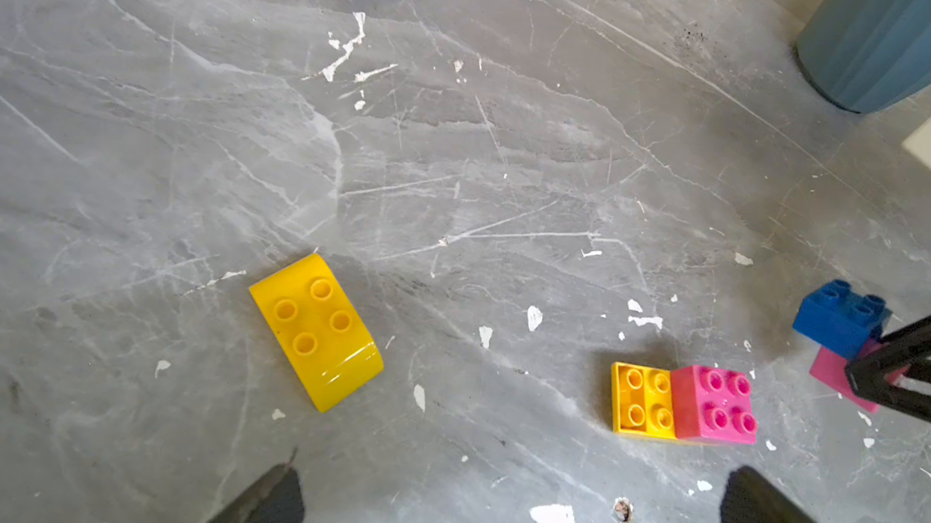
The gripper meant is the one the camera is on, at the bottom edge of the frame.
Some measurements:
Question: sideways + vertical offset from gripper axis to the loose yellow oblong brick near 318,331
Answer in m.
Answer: Aligning the claw with the loose yellow oblong brick near 318,331 in the tool frame takes 0.080 m to the left and 0.028 m down.

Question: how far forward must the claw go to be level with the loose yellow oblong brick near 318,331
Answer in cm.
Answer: 8.8 cm or so.

